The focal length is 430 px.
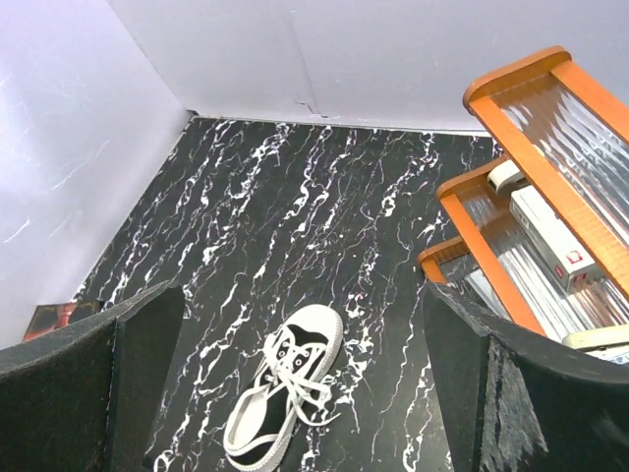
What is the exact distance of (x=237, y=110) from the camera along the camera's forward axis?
101.7 centimetres

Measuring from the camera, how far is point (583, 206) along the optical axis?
324 mm

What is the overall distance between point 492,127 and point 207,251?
577 mm

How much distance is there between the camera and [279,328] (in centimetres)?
68.3

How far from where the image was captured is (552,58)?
40.4cm

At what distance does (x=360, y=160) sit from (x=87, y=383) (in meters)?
0.767

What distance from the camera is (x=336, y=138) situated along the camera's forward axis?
2.875ft

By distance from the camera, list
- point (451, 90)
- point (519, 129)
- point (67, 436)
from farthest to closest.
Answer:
point (451, 90) → point (519, 129) → point (67, 436)

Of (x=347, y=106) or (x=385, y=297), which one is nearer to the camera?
(x=385, y=297)

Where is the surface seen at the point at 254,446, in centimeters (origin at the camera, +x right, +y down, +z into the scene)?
(-7.4, 25.8, 51.8)

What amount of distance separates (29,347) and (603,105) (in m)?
0.445

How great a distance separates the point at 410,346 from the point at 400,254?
0.503 feet

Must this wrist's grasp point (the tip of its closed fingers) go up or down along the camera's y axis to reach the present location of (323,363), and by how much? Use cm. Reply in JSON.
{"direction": "down", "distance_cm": 16.0}

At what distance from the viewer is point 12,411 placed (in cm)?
6.6

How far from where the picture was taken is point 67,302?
861 millimetres

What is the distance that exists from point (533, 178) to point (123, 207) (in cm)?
87.7

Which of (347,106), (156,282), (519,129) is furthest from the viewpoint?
(347,106)

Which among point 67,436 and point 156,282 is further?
point 156,282

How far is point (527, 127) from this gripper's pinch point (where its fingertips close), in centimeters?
35.3

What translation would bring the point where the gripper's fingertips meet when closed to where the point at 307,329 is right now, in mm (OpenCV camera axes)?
(-5, 118, 472)

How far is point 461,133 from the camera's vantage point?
2.572 ft

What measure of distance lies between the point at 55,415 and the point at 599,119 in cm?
44.2

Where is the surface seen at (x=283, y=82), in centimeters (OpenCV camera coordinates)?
(-6.4, -31.9, 88.7)

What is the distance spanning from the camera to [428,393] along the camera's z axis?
0.562 meters

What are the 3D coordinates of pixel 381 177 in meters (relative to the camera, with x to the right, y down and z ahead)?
(0.124, -0.107, 0.785)

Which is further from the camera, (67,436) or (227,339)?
(227,339)

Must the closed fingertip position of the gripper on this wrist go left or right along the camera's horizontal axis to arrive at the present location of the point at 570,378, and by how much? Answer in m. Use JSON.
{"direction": "right", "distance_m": 0.043}
